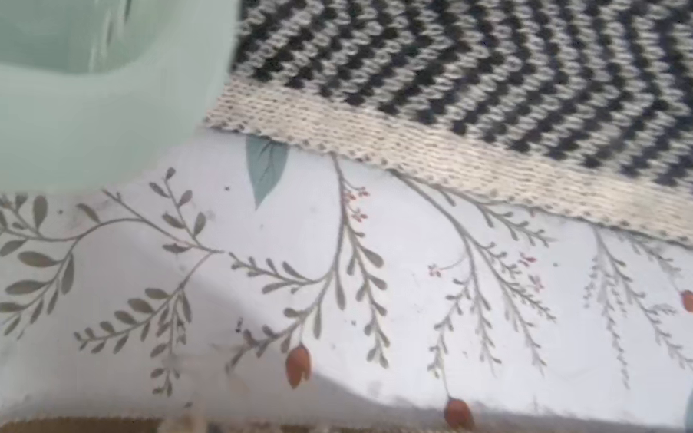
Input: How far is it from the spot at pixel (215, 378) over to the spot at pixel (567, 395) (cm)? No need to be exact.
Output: About 12 centimeters.
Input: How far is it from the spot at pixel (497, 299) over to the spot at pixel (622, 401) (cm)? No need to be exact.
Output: About 6 centimeters.
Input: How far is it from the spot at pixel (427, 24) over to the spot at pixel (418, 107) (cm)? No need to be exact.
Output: About 2 centimeters.
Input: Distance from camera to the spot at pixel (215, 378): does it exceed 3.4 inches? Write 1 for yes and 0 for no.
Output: 1
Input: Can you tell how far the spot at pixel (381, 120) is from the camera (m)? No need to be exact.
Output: About 0.15 meters.
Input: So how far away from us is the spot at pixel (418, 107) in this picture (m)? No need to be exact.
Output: About 0.16 meters.
